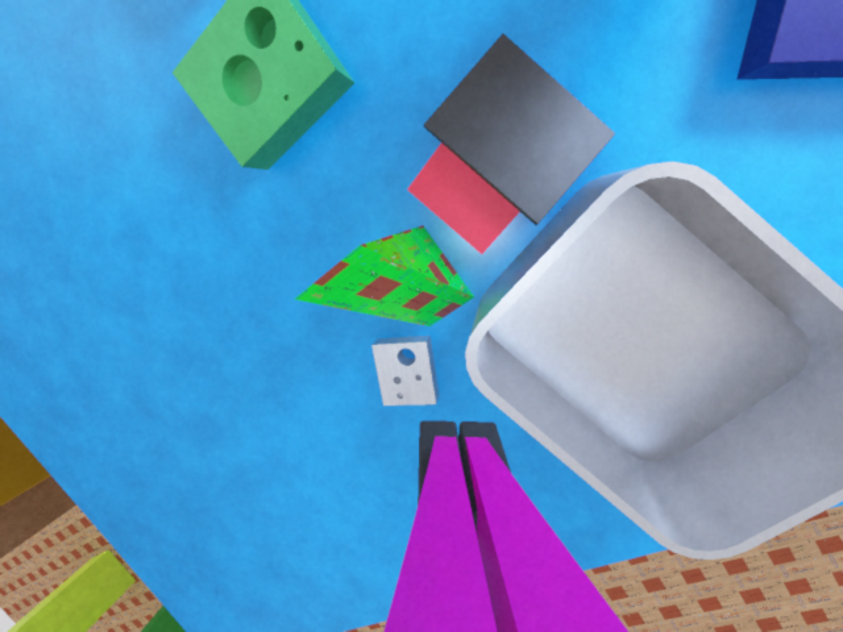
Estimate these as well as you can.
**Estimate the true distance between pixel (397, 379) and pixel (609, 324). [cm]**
23.0

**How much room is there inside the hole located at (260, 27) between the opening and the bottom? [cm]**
2.4

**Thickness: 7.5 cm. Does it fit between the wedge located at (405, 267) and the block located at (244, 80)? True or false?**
True.

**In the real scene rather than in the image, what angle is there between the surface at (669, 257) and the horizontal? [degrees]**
0

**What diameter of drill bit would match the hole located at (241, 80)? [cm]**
4.1

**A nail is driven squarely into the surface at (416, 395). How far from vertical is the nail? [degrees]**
0

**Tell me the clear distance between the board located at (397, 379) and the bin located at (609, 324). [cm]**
5.5

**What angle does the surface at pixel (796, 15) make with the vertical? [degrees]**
90

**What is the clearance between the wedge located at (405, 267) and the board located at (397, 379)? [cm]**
1.0

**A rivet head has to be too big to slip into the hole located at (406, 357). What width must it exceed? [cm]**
2.1

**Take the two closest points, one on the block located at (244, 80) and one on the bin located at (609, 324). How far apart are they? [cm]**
22.7

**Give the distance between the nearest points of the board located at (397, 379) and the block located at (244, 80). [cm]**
21.8

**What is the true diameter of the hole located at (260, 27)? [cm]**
3.1

